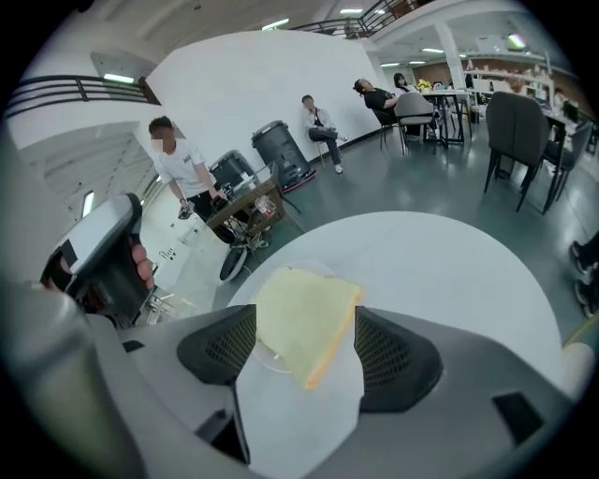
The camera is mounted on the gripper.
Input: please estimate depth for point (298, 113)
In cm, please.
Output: Around 207.1 centimetres.
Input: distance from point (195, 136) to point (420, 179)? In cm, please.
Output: Around 344.0 centimetres.
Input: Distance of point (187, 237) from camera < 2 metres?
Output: Nope.
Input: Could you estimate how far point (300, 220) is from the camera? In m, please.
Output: Around 1.565 metres.
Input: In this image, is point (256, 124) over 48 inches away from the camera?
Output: Yep.
